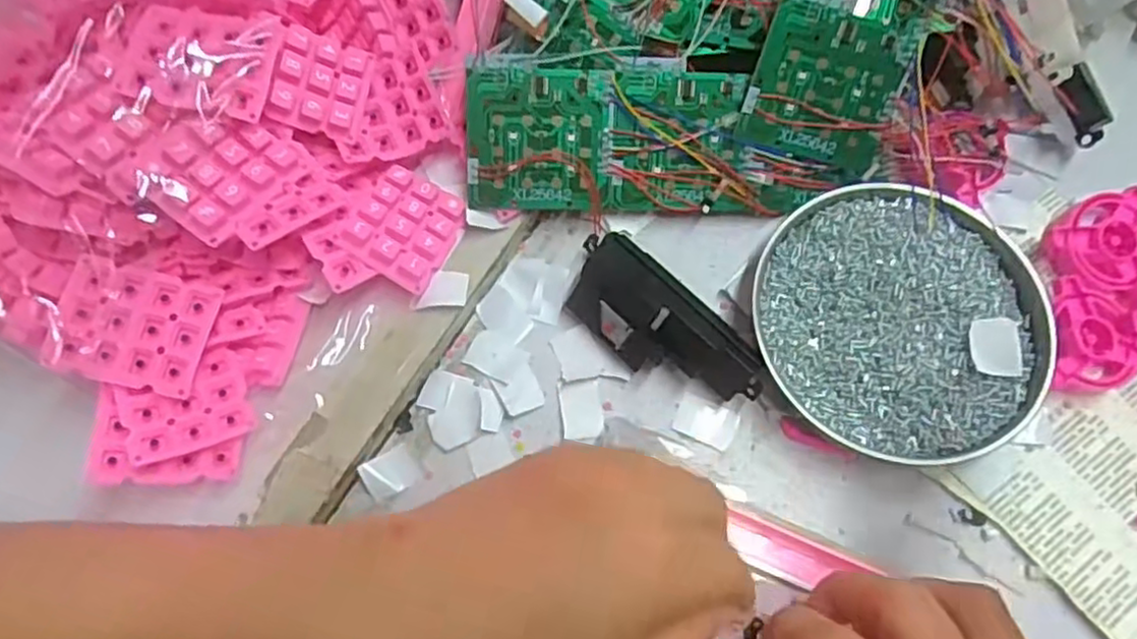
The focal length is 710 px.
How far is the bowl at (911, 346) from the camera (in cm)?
34.4
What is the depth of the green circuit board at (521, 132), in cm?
35.4
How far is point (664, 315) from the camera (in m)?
0.33
